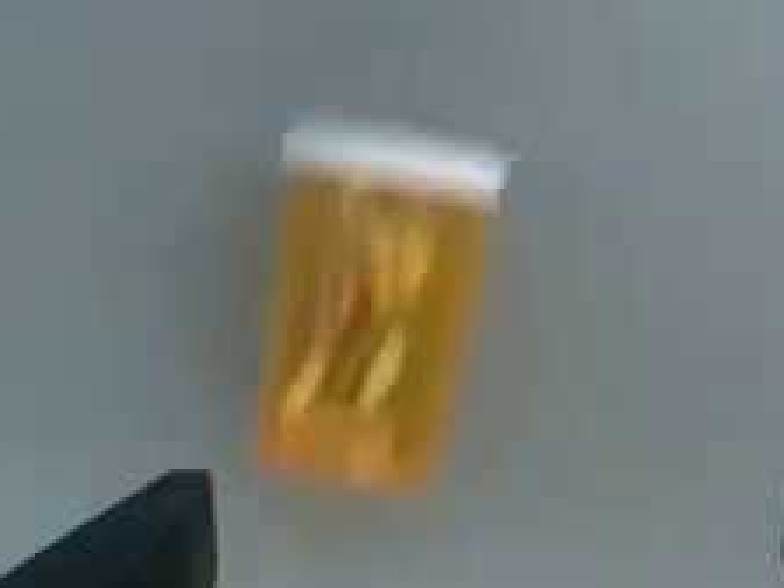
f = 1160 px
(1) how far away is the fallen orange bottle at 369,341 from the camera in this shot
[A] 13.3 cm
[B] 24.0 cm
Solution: B
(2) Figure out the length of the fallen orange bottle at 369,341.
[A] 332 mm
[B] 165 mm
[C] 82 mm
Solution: C
